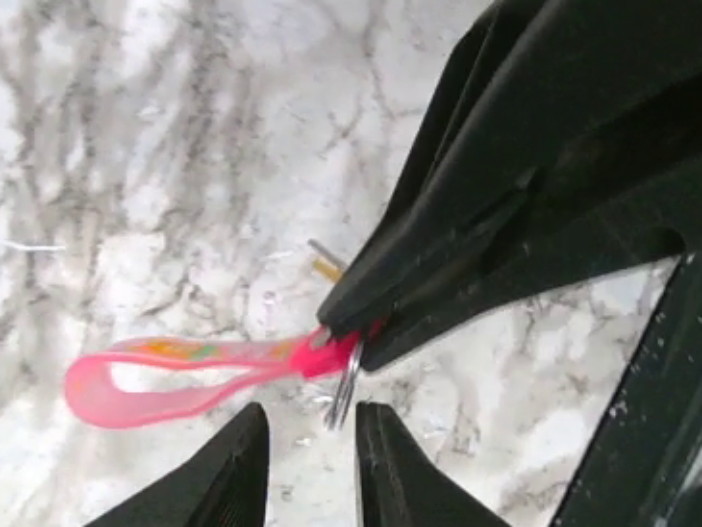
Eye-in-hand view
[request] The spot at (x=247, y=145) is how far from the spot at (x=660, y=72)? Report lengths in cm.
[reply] 26.3 cm
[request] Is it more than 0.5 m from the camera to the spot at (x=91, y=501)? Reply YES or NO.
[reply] NO
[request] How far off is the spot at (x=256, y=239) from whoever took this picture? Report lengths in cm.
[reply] 35.7 cm
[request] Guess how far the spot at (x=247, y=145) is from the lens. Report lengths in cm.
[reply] 35.0 cm
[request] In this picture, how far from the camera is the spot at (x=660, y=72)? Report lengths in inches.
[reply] 4.1 in
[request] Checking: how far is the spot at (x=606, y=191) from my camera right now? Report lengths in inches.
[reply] 4.9 in
